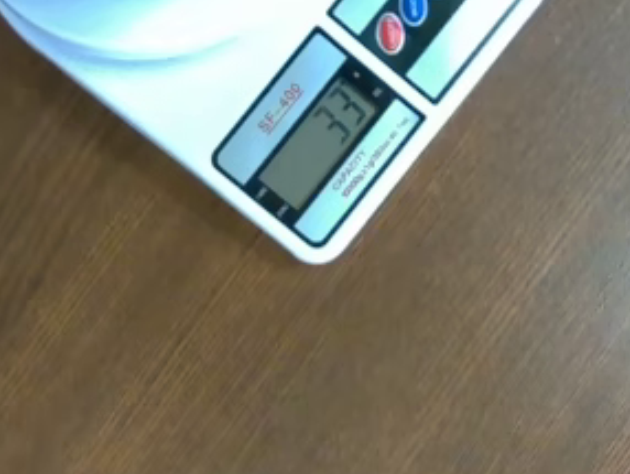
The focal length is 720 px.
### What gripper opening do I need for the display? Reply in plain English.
The display: about 0.8 in.

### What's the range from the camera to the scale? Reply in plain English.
Estimated at 10.9 in.

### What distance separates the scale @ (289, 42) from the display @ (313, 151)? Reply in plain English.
My estimate is 1.7 in.

